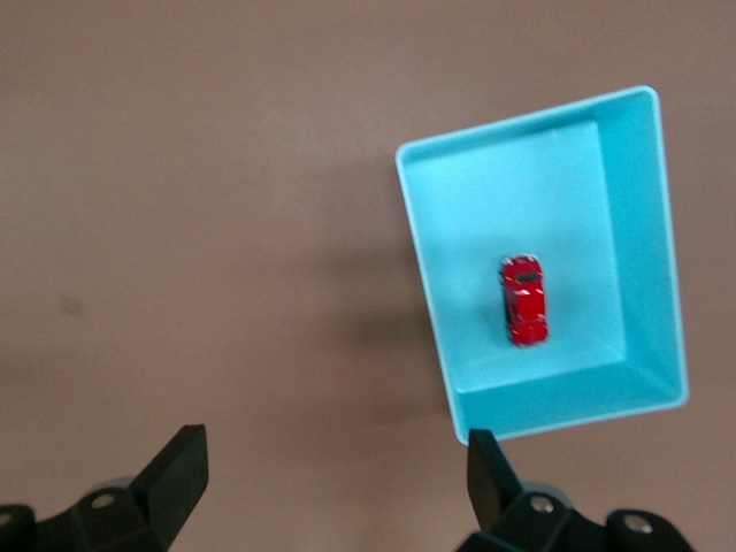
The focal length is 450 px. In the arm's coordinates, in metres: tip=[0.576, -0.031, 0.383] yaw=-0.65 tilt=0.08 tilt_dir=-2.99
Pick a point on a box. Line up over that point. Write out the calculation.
Box: at (419, 252)
Spot straight below the gripper: (376, 271)
Error right in the picture ≈ 0.047 m
Error up in the picture ≈ 0.033 m
Picture right, in the arm's axes = (cos(yaw), sin(yaw)) = (cos(-0.65), sin(-0.65)) = (0.796, -0.605)
Picture up, in the arm's axes = (-sin(yaw), cos(yaw)) = (0.605, 0.796)
Move = error right × picture right + error up × picture up = 0.047 × (0.796, -0.605) + 0.033 × (0.605, 0.796) = (0.057, -0.002) m
Goal = tip + move = (0.576, -0.031) + (0.057, -0.002) = (0.633, -0.033) m
Distance to move = √(0.057² + (-0.002)²) = 0.057 m
Already lined up (within 0.02 m)? 0.057 ≥ 0.02, so no
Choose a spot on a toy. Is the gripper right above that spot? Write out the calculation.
Toy: at (522, 301)
Spot straight below the gripper: (376, 271)
Error right in the picture ≈ 0.167 m
Error up in the picture ≈ -0.029 m
Picture right, in the arm's axes = (cos(yaw), sin(yaw)) = (cos(-0.65), sin(-0.65)) = (0.796, -0.605)
Picture up, in the arm's axes = (-sin(yaw), cos(yaw)) = (0.605, 0.796)
Move = error right × picture right + error up × picture up = 0.167 × (0.796, -0.605) + (-0.029) × (0.605, 0.796) = (0.115, -0.124) m
Goal = tip + move = (0.576, -0.031) + (0.115, -0.124) = (0.691, -0.155) m
Distance to move = √(0.115² + (-0.124)²) = 0.169 m
Lined up (within 0.02 m)? 0.169 ≥ 0.02, so no
